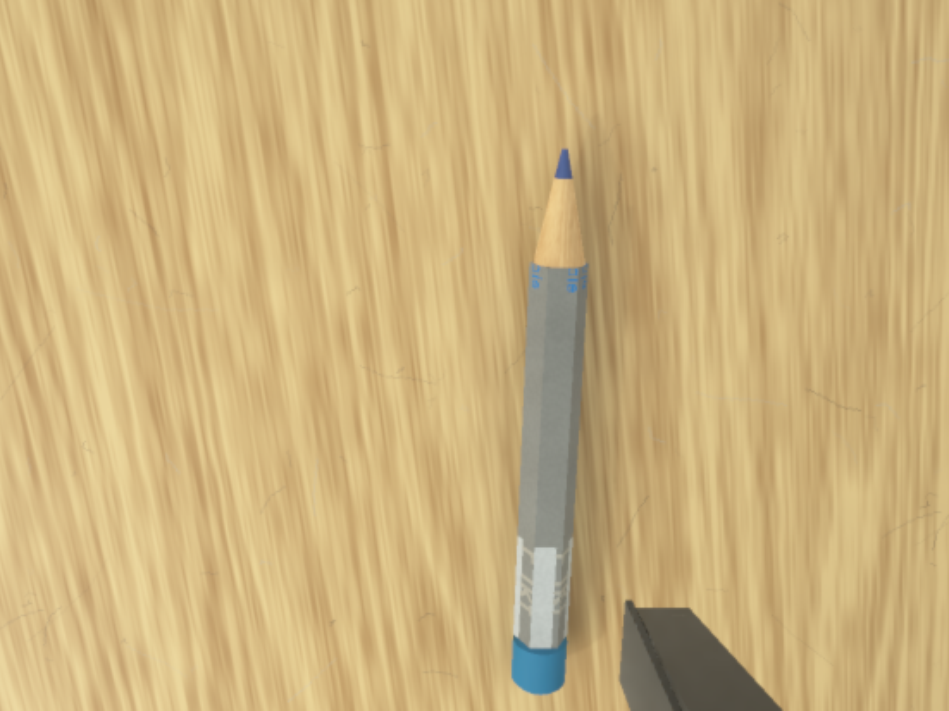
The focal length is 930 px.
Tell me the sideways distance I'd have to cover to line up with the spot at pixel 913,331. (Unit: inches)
right: 4.4 inches
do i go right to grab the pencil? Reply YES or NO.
YES
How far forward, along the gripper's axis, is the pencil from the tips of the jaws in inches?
2.9 inches
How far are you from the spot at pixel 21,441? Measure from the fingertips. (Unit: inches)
4.2 inches
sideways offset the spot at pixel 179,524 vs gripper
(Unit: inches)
left: 1.3 inches
